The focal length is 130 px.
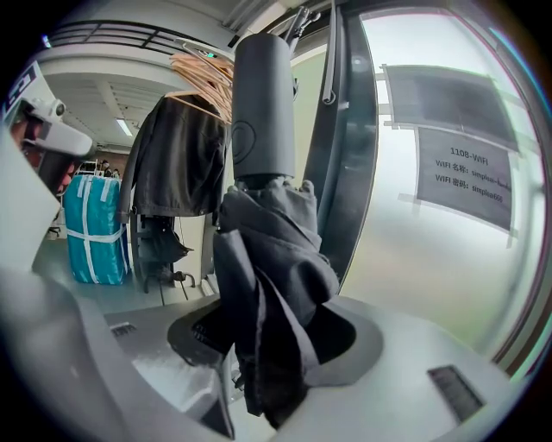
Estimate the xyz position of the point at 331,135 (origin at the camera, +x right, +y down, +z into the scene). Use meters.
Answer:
(0.149, -0.241, 0.300)

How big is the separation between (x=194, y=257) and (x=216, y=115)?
3.548ft

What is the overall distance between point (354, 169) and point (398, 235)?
0.673 feet

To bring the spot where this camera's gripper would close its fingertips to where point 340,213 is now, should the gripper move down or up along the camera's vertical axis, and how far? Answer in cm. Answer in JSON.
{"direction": "up", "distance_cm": 8.0}

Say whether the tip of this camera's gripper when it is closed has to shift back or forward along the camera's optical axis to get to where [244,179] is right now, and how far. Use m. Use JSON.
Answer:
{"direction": "back", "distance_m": 0.021}

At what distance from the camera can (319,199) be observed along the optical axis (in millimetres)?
328

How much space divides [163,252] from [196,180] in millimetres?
583

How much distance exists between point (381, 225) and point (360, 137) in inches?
10.03

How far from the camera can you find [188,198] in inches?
25.17

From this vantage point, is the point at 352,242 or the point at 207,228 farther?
the point at 207,228

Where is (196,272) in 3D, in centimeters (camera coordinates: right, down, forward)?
(-74.1, 44.8, 104.9)

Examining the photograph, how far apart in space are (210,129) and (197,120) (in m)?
0.088

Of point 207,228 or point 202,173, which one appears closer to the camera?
point 202,173

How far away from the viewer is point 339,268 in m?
0.330

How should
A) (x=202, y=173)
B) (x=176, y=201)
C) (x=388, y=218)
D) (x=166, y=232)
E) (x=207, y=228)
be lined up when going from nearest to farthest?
(x=388, y=218)
(x=176, y=201)
(x=202, y=173)
(x=166, y=232)
(x=207, y=228)

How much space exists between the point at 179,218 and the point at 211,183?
1.355 feet

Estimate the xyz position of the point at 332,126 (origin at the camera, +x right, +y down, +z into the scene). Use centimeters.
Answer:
(15.4, -27.0, 29.7)

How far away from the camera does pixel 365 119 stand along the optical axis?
283 millimetres

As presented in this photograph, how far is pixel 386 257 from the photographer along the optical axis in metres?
0.263

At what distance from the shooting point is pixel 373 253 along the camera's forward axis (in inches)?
11.35

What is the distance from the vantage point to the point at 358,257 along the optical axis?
0.313 meters

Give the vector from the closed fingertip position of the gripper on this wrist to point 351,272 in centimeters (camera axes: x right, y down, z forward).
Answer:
(21.4, 8.2, 21.5)

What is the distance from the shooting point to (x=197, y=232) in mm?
995

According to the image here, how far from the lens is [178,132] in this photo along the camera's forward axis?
1.539ft

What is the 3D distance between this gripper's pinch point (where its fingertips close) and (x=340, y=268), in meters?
0.295

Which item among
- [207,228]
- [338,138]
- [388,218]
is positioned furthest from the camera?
[207,228]

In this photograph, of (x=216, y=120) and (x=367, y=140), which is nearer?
(x=367, y=140)
